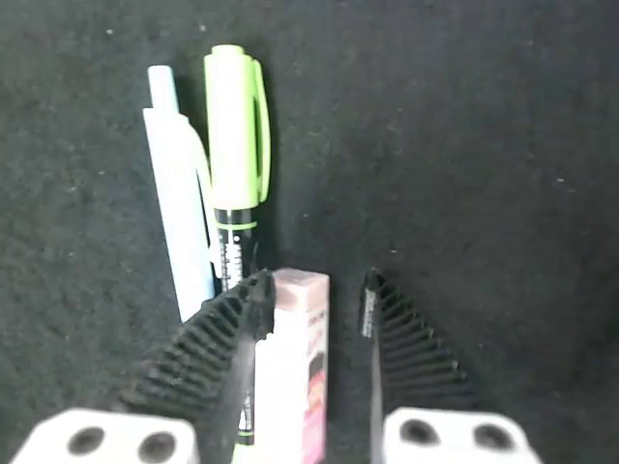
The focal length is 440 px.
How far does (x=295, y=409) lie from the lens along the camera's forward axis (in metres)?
0.127

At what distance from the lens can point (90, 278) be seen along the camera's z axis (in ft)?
0.433

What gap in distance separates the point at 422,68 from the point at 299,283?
64 millimetres

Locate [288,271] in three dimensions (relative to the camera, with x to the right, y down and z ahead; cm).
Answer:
(-0.4, 1.3, 12.7)

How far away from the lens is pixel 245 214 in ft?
0.381

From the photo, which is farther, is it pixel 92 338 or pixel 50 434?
pixel 92 338

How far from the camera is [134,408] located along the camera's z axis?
8.3cm

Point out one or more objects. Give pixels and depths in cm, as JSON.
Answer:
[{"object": "highlighter", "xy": [234, 159], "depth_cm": 11.1}, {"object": "pink-and-white eraser", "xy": [295, 367], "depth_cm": 12.4}, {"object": "blue pen", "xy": [179, 207], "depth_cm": 11.6}]

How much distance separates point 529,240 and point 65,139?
13.0 cm

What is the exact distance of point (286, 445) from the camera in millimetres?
130

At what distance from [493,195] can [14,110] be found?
130 mm

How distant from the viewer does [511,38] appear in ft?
0.348

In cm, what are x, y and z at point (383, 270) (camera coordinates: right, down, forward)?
(2.3, 1.2, 12.7)

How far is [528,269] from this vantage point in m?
0.124

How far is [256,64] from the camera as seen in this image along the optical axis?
11.0 cm

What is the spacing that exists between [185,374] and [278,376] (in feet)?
0.135

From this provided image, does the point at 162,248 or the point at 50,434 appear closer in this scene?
the point at 50,434
